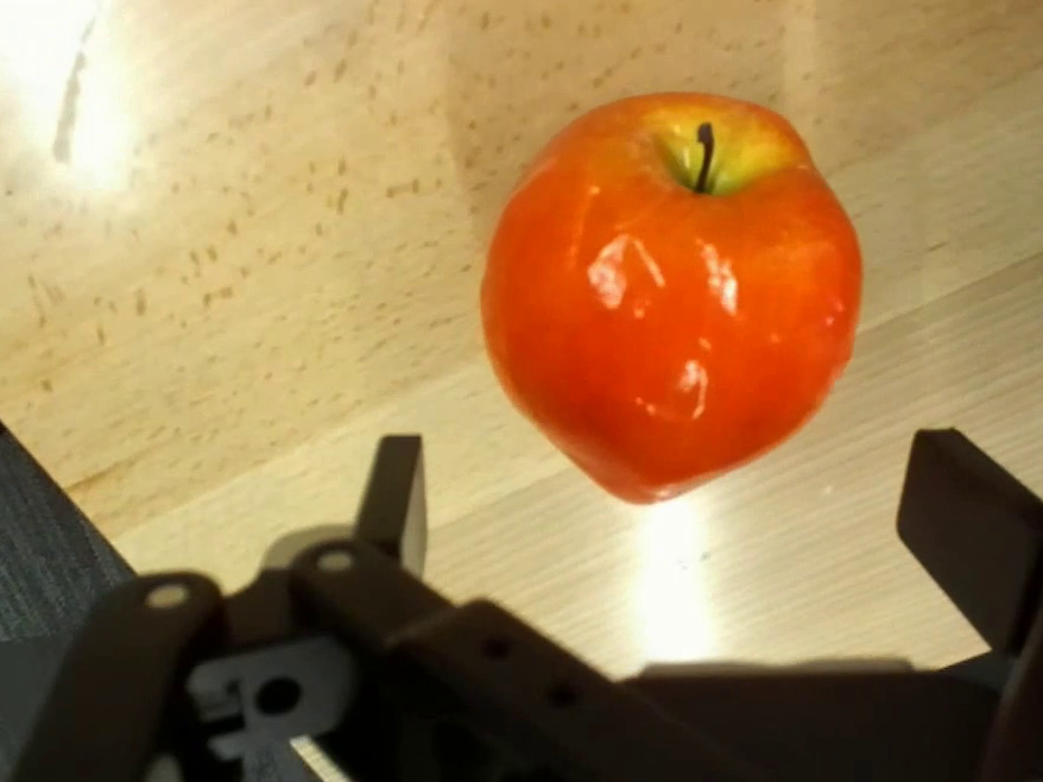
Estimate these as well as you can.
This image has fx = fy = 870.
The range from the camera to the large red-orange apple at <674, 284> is 0.16 meters.
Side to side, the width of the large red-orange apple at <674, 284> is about 0.08 meters.
